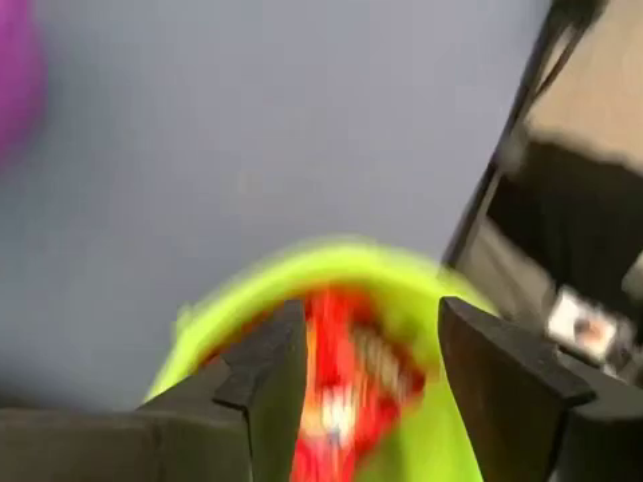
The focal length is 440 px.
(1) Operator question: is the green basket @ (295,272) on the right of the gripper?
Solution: Nope.
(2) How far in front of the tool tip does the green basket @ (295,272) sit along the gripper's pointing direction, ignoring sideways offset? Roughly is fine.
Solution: About 4 cm.
